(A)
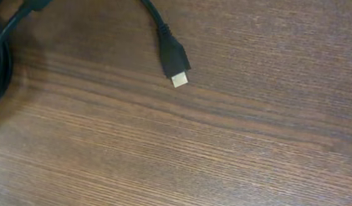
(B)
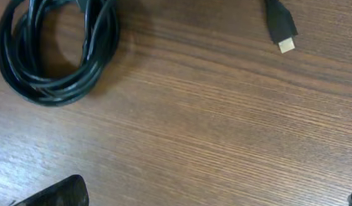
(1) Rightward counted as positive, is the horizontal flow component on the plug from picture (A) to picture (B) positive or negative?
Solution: Positive
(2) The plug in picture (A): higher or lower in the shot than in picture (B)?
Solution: Lower
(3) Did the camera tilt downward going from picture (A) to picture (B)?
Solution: Yes
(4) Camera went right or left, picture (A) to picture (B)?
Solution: Left
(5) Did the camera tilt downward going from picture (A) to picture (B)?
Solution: Yes
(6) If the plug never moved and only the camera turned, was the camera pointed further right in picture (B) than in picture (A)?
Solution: No
